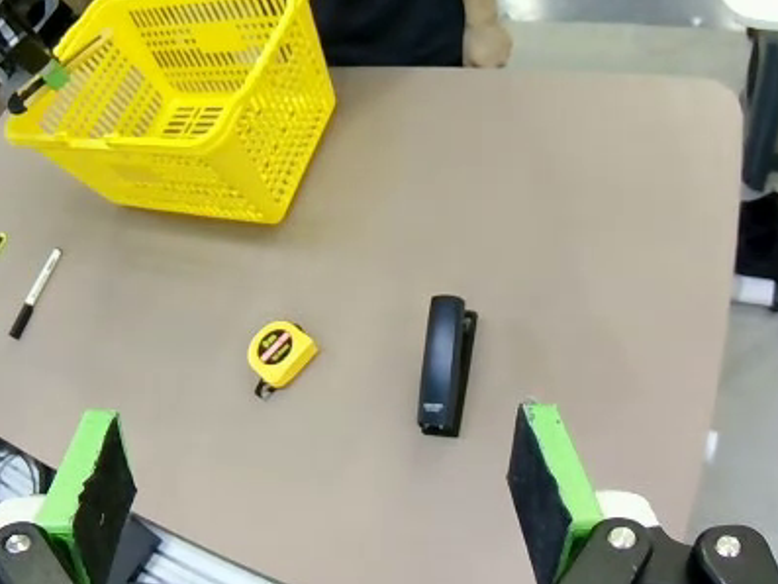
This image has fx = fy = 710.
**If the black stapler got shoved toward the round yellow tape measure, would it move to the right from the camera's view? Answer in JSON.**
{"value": "no"}

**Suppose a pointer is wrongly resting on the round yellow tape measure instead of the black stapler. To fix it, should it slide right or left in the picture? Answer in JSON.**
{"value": "right"}

